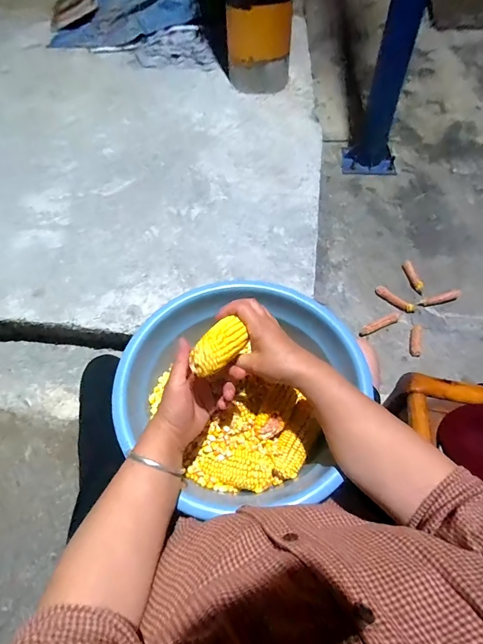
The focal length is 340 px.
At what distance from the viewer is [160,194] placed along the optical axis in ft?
4.892

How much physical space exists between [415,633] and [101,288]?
3.884 ft

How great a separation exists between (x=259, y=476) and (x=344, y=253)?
1.180 meters

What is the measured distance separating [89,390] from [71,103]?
1874mm

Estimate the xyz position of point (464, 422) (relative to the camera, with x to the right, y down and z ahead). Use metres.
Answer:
(0.407, 0.185, 0.602)

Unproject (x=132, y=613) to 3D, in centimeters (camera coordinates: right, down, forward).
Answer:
(-9.2, 24.5, 26.6)

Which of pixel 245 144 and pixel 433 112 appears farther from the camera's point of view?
pixel 433 112

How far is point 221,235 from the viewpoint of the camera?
133.2 centimetres

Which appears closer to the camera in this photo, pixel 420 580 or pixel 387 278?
pixel 420 580

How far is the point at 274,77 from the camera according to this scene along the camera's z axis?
1.922 m

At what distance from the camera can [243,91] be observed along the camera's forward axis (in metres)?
2.021

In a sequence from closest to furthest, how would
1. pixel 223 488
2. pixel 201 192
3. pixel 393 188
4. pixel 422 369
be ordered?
1. pixel 223 488
2. pixel 422 369
3. pixel 201 192
4. pixel 393 188

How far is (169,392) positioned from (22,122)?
2.057 meters

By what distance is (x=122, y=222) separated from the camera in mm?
1367

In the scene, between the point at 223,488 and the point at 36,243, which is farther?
the point at 36,243

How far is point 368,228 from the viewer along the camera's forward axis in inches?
60.37

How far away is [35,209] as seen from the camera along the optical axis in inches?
55.78

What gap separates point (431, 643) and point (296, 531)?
0.122 meters

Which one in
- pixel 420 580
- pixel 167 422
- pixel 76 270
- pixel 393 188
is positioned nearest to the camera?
pixel 420 580

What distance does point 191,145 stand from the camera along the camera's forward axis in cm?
174.5

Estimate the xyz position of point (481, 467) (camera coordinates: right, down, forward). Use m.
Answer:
(0.421, 0.257, 0.572)

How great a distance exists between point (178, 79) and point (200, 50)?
0.260 metres

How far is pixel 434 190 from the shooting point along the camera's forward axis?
65.80 inches
